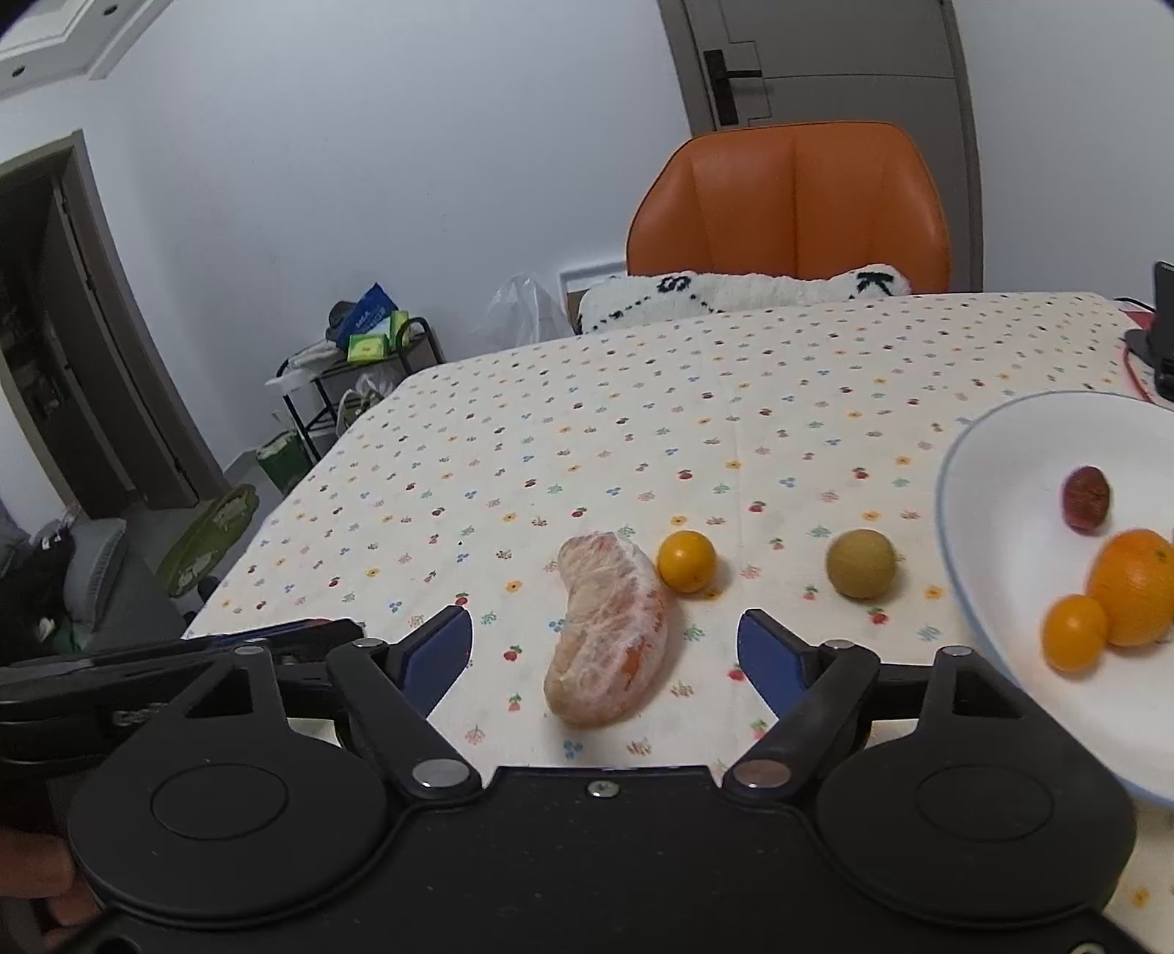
the small orange citrus at (x=687, y=560) - width - 2.5 centimetres
nearer to lens (the orange chair at (x=793, y=206) / the peeled pomelo segment at (x=607, y=637)) - the peeled pomelo segment
camera depth of the white bowl at (x=984, y=470) - 18.1 centimetres
